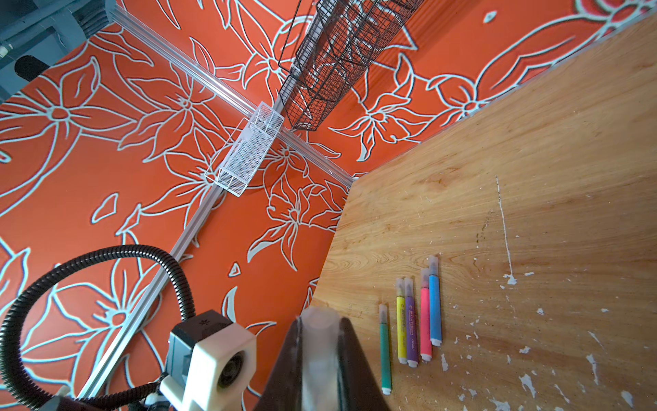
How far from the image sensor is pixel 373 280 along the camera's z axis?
1.763ft

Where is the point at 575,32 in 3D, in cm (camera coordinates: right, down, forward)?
(42.7, -26.1, 38.5)

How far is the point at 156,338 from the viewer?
0.59 metres

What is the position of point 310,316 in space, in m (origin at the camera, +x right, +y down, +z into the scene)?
(-0.004, 0.042, 0.088)

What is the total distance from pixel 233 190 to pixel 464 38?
26.54 inches

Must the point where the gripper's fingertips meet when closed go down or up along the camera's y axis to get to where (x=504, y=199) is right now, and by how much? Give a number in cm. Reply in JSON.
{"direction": "up", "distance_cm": 5.0}

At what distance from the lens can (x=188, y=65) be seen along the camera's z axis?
0.78 meters

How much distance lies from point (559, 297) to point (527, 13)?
42.9cm

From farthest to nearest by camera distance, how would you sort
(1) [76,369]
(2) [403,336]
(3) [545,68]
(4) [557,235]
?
(1) [76,369] → (3) [545,68] → (2) [403,336] → (4) [557,235]

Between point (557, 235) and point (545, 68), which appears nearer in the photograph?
point (557, 235)

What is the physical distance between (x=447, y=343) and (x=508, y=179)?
260mm

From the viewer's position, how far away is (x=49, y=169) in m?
0.57

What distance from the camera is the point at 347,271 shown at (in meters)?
0.65

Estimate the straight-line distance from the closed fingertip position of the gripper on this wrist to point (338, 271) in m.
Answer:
0.62

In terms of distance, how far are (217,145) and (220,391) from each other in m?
0.76

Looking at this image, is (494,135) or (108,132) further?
(108,132)

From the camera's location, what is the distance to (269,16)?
556mm

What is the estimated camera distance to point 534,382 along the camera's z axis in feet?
0.79

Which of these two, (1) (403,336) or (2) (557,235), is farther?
(1) (403,336)

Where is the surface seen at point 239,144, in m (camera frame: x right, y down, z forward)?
(-0.228, -0.142, 0.648)

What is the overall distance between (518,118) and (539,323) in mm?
329

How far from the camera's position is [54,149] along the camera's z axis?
1.927ft

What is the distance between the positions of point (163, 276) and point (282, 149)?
53.6 cm

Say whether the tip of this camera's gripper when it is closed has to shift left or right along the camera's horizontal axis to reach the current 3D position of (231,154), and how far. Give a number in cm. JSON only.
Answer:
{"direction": "left", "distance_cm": 24.1}

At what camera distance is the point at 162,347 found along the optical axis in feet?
1.94

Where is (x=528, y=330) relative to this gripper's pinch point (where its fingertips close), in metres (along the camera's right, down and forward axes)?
(0.240, 0.091, 0.170)

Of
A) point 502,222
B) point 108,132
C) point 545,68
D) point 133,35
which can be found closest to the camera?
point 502,222
